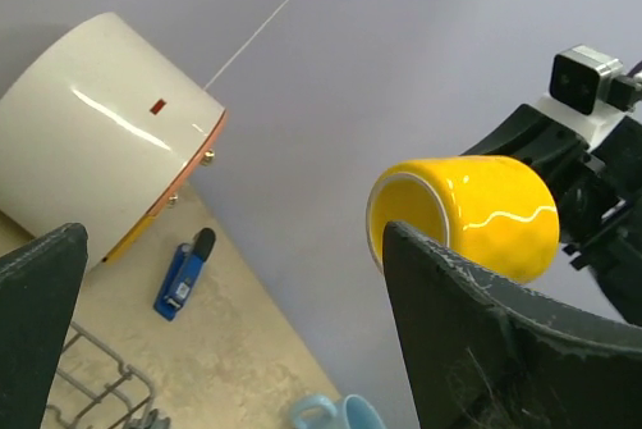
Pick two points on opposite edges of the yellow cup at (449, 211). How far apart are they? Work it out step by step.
True size ~ 11.3 cm
Endpoints: (369, 203), (558, 224)
Size in pixels = sqrt((558 - 369)**2 + (224 - 203)**2) = 190 px
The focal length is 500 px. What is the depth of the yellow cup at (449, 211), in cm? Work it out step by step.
Depth = focal length * true size / size in pixels = 500 * 11.3 / 190 = 29.7 cm
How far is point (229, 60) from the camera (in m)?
0.94
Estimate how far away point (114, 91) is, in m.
0.47
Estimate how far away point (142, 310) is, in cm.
62.5
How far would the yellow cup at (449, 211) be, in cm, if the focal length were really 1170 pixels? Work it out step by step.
Depth = focal length * true size / size in pixels = 1170 * 11.3 / 190 = 69.6 cm
